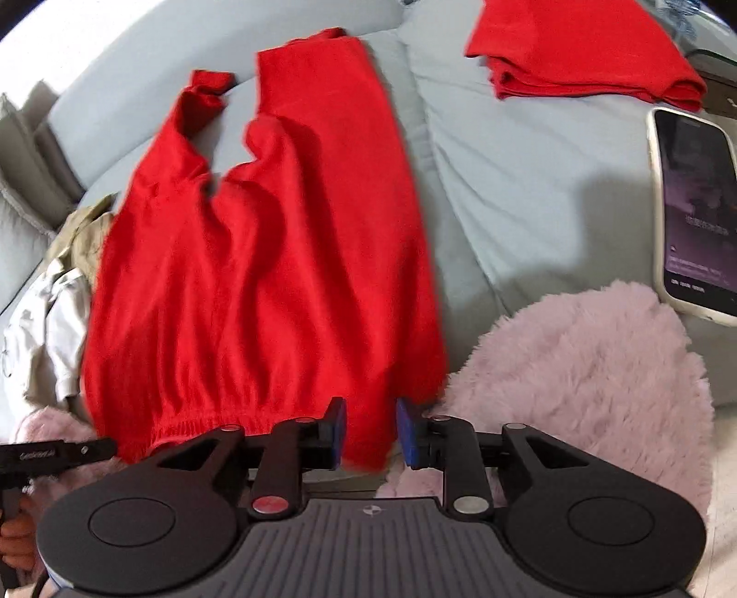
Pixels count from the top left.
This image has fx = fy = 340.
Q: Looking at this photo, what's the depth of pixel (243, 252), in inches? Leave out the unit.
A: 10.1
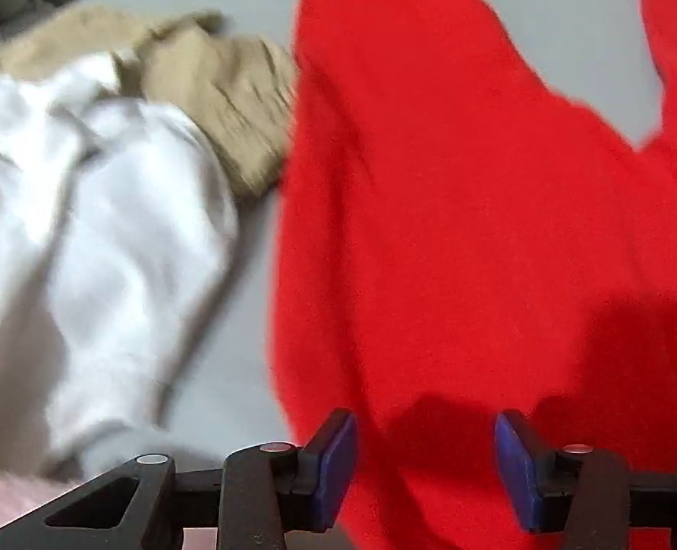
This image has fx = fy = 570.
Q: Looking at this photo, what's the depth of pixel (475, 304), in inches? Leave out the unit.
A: 9.7
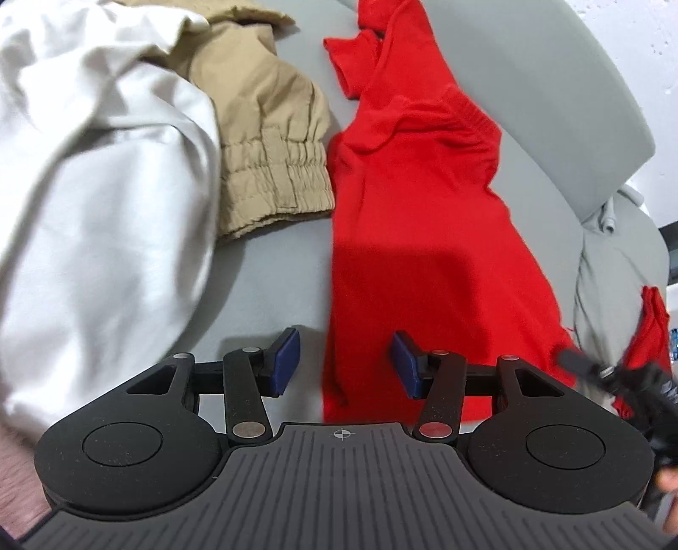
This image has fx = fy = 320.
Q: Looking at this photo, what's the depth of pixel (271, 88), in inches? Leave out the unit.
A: 5.8
